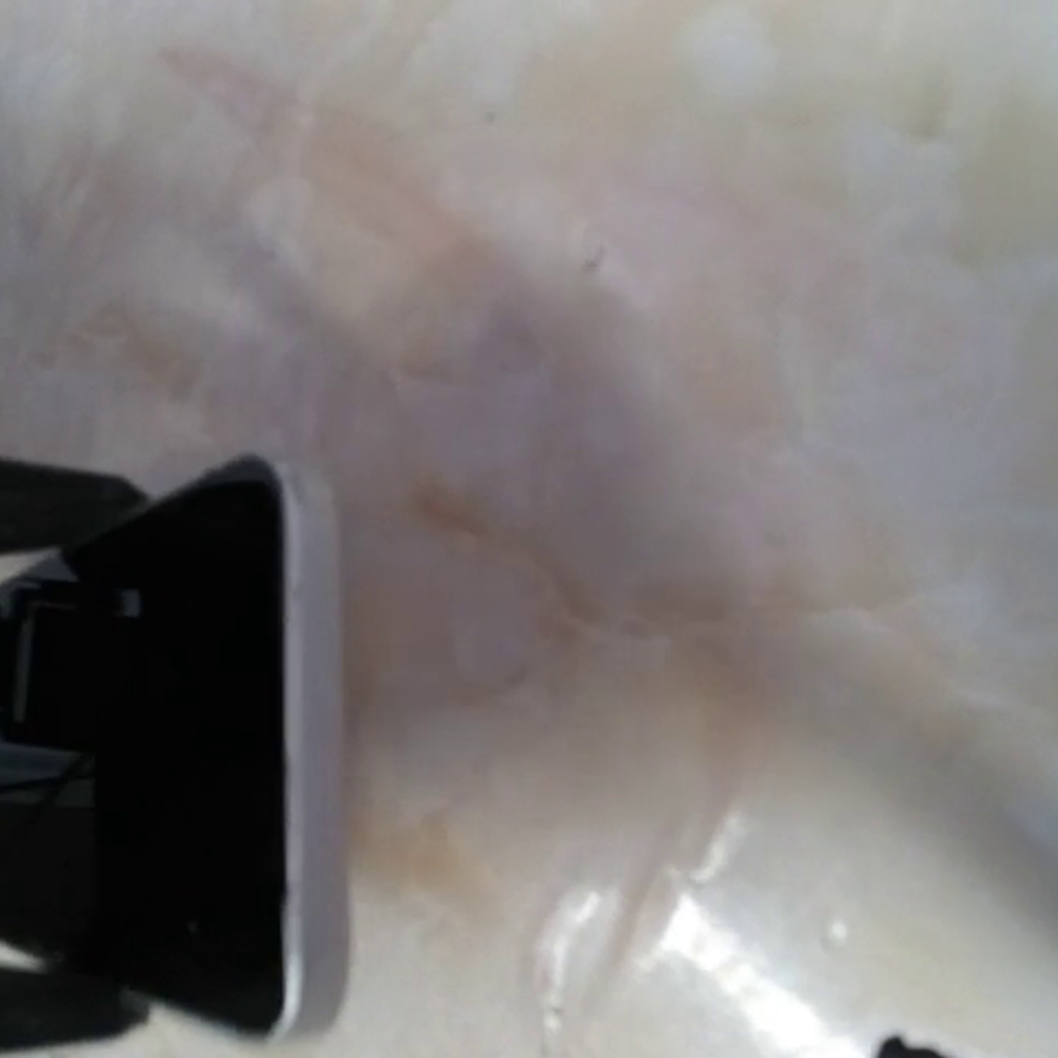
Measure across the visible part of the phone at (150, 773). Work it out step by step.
Physical size ≈ 6.9 cm
Opposite edges: (143, 510), (156, 997)
Size in pixels = √((156 − 143)² + (997 − 510)²) = 487 px
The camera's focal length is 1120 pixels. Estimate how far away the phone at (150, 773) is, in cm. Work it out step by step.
Distance = focal length × physical size / size in pixels = 1120 × 6.9 / 487 = 15.9 cm
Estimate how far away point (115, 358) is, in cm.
25.4
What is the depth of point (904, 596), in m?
0.14
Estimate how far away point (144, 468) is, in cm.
24.2
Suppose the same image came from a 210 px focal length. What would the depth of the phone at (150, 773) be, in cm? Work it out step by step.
Distance = focal length × physical size / size in pixels = 210 × 6.9 / 487 = 3.0 cm
